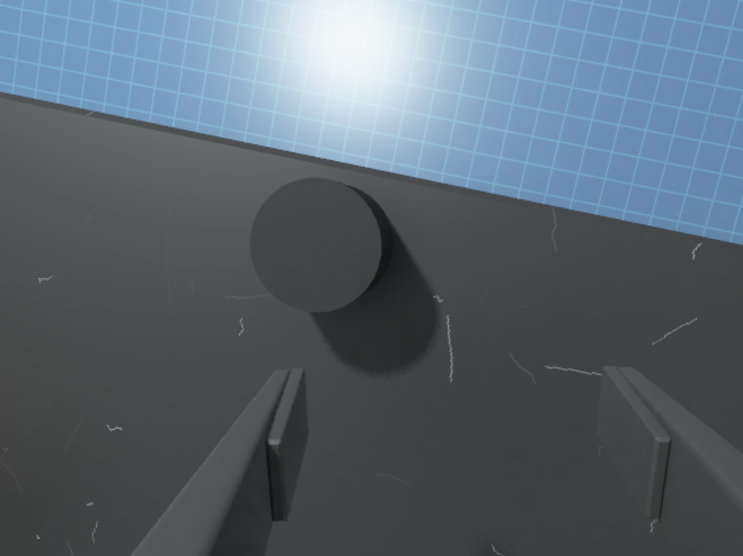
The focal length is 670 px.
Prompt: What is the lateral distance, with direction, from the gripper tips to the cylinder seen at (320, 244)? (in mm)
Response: 29 millimetres left

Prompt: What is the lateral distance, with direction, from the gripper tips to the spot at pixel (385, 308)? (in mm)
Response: 14 millimetres left

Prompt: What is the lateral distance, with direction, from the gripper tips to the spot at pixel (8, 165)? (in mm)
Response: 127 millimetres left

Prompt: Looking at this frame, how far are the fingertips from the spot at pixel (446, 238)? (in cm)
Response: 7.4 centimetres

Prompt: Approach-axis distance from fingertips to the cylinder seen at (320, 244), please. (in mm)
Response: 51 millimetres

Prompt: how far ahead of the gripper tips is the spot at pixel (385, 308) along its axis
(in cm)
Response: 7.0 centimetres

